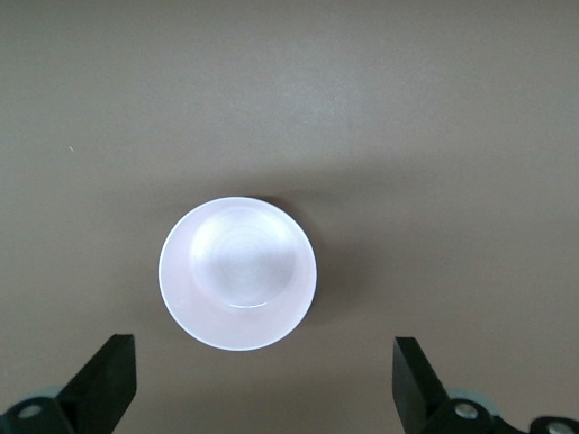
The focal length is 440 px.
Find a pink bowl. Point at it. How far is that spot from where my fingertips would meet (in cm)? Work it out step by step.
Where the fingertips would meet: at (266, 345), depth ≈ 16.4 cm
Pink bowl: at (238, 273), depth ≈ 37.3 cm
Ahead = object depth - fingertip depth = 37.3 - 16.4 = 20.9 cm
Right of the fingertips ≈ -3.6 cm
Down from the fingertips ≈ 1.8 cm
Straight-line distance = √(ahead² + right² + down²) = √(20.9² + (-3.6)² + 1.8²) = 21.3 cm
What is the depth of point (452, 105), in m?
0.36
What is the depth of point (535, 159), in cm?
36.3
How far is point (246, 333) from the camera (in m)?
0.35
